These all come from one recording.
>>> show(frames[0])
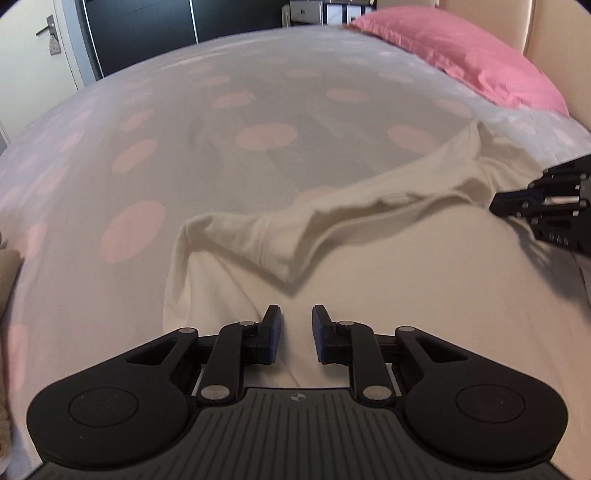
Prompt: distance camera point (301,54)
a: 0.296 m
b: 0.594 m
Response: b: 0.594 m

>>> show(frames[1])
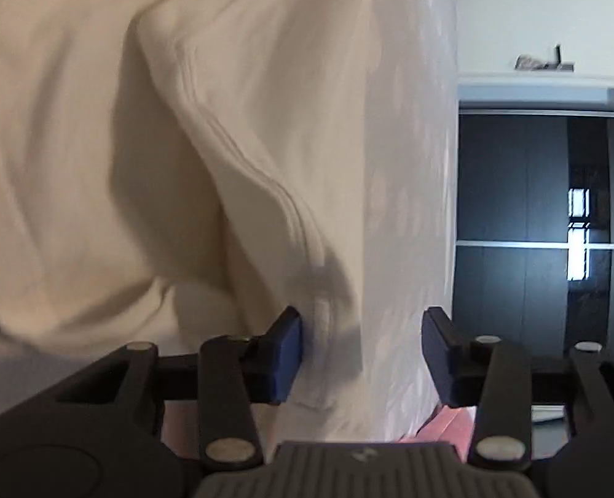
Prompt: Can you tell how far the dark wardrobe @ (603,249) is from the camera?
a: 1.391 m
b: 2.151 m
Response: b: 2.151 m

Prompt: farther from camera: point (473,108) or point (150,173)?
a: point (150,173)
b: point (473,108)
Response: b: point (473,108)

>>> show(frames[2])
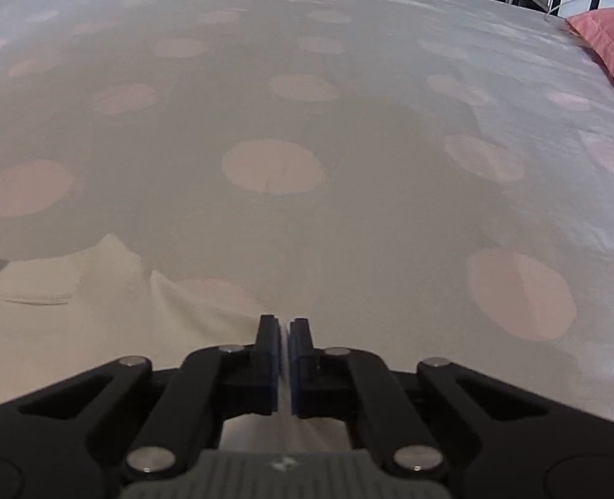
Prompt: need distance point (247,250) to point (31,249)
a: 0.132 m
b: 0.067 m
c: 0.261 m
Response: a: 0.132 m

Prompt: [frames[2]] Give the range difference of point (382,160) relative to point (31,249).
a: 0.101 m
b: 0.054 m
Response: a: 0.101 m

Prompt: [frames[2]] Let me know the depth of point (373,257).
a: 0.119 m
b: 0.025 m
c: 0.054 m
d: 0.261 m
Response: d: 0.261 m

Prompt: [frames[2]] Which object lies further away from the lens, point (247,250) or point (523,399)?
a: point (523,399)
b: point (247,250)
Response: b: point (247,250)

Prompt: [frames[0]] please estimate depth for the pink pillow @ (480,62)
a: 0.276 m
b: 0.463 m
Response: b: 0.463 m

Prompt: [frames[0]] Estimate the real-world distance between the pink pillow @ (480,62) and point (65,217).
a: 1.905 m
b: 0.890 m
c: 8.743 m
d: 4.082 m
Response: b: 0.890 m

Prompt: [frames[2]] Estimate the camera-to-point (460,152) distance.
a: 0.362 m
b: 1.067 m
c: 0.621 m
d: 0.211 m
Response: a: 0.362 m

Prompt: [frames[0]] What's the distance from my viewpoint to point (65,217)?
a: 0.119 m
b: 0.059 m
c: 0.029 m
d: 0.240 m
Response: d: 0.240 m

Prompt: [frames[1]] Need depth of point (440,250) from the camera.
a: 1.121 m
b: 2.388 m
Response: a: 1.121 m

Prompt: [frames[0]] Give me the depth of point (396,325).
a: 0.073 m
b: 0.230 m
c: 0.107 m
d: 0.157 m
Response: d: 0.157 m

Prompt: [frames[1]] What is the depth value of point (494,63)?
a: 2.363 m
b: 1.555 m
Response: a: 2.363 m

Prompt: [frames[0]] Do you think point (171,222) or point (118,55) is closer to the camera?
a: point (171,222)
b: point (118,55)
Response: a: point (171,222)

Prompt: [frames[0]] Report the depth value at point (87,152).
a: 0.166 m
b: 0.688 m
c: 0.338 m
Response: c: 0.338 m

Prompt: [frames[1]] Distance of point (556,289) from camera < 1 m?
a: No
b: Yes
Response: a: No

